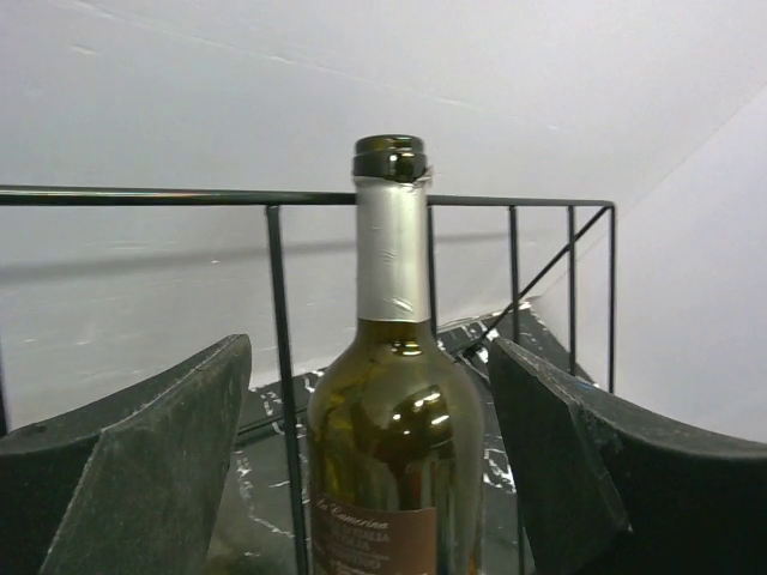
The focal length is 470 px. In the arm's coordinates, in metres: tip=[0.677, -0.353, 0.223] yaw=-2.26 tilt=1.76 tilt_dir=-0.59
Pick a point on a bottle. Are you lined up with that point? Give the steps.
Bottle: pixel (396, 428)
Where the gripper would land, going straight down: (320, 414)
Offset right in the picture ~ 0.024 m
Offset up in the picture ~ -0.007 m
Picture right, in the arm's axes = (cos(yaw), sin(yaw)) = (cos(-2.26), sin(-2.26)) = (-0.636, -0.772)
Picture up, in the arm's axes = (-sin(yaw), cos(yaw)) = (0.772, -0.636)
Move = offset right * picture right + offset up * picture up = 0.024 * (-0.636, -0.772) + (-0.007) * (0.772, -0.636) = (-0.021, -0.014) m
New position = tip + move = (0.677, -0.353) + (-0.021, -0.014) = (0.656, -0.367) m
Distance to move = sqrt((-0.021)**2 + (-0.014)**2) = 0.025 m
Lined up (within 0.02 m)? 0.025 >= 0.02, so no
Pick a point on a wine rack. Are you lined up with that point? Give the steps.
Wine rack: pixel (189, 198)
Where the gripper would land, going straight down: (320, 414)
Offset right in the picture ~ -0.067 m
Offset up in the picture ~ 0.019 m
Picture right, in the arm's axes = (cos(yaw), sin(yaw)) = (cos(-2.26), sin(-2.26)) = (-0.636, -0.772)
Picture up, in the arm's axes = (-sin(yaw), cos(yaw)) = (0.772, -0.636)
Move = offset right * picture right + offset up * picture up = -0.067 * (-0.636, -0.772) + 0.019 * (0.772, -0.636) = (0.057, 0.040) m
New position = tip + move = (0.677, -0.353) + (0.057, 0.040) = (0.734, -0.313) m
Distance to move = sqrt(0.057**2 + 0.040**2) = 0.070 m
Lined up (within 0.02 m)? 0.070 >= 0.02, so no
